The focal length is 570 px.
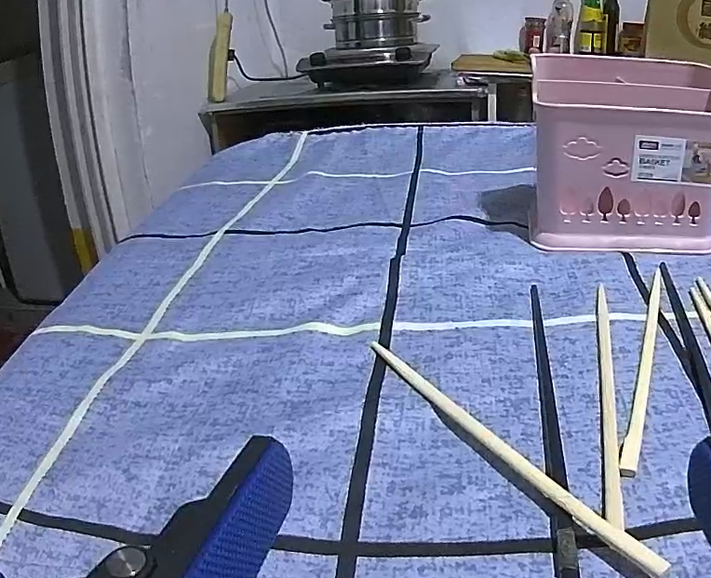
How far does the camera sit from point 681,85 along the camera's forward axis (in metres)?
0.398

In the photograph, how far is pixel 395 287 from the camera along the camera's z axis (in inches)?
14.48

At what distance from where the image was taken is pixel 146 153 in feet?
4.059

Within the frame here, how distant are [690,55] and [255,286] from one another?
4.069 feet

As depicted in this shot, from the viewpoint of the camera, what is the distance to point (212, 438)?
0.256 m

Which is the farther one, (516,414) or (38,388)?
(38,388)

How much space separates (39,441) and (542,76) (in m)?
0.438

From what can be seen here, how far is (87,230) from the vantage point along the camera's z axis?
4.364ft

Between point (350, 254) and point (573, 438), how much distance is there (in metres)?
0.232

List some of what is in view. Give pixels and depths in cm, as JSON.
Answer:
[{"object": "pink utensil basket", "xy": [626, 152], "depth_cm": 35.8}, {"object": "steamer pot", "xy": [375, 11], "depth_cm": 137.4}, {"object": "blue checked tablecloth", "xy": [238, 378], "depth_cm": 30.0}]

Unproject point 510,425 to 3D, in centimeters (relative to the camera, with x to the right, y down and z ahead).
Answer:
(6.7, 6.1, 24.3)

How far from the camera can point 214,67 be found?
1.408m

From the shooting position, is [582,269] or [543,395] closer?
[543,395]

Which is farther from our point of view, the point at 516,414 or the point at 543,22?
the point at 543,22

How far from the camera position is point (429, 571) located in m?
0.181

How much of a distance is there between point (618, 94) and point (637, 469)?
297 mm

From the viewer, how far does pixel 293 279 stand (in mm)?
391

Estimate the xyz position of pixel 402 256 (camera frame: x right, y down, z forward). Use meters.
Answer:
(0.033, -0.023, 0.406)
